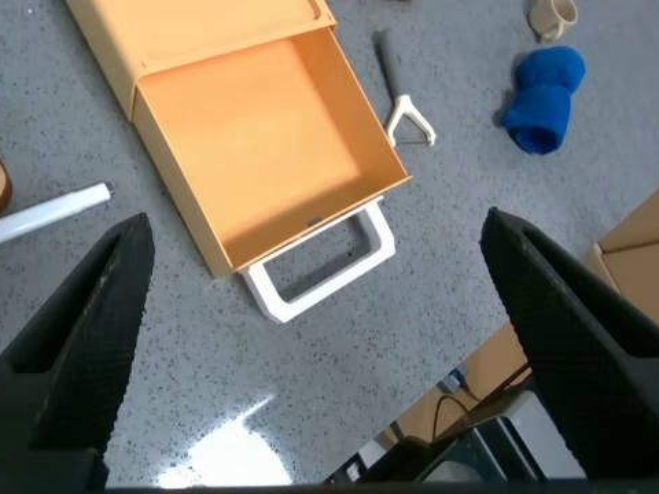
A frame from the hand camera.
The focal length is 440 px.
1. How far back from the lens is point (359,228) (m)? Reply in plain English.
The camera sees point (359,228) at a depth of 0.457 m.
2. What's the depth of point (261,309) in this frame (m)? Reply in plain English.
Point (261,309) has a depth from the camera of 0.367 m.
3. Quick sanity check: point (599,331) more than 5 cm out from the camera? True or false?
True
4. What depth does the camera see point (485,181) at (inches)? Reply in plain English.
In this image, the depth of point (485,181) is roughly 21.9 in.
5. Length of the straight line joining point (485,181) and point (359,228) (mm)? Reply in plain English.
The Euclidean distance from point (485,181) to point (359,228) measures 197 mm.
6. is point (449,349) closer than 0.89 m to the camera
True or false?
True
